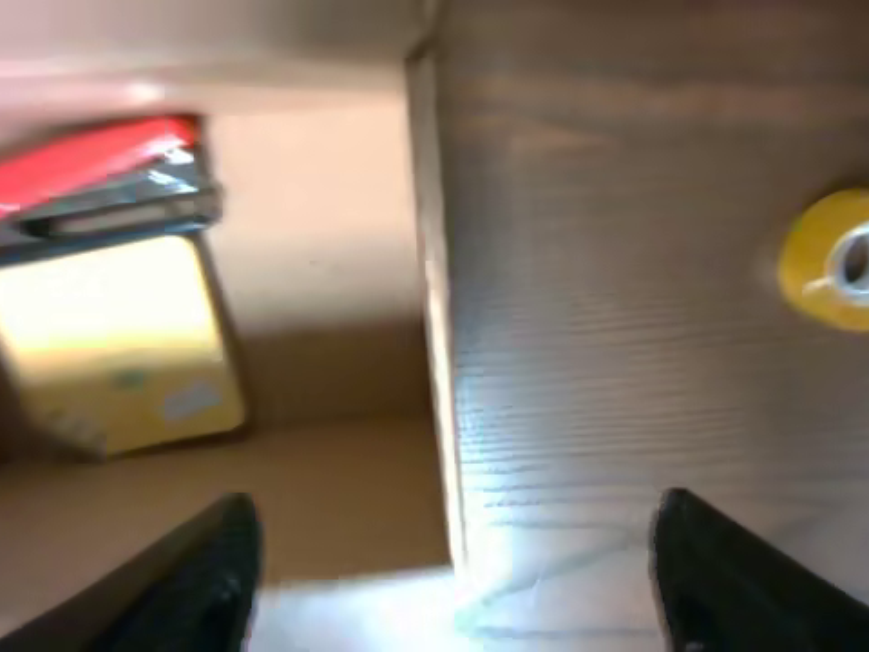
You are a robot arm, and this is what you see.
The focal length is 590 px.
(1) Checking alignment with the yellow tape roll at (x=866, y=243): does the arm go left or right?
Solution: right
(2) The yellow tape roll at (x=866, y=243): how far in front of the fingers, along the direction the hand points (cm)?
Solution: 16.5
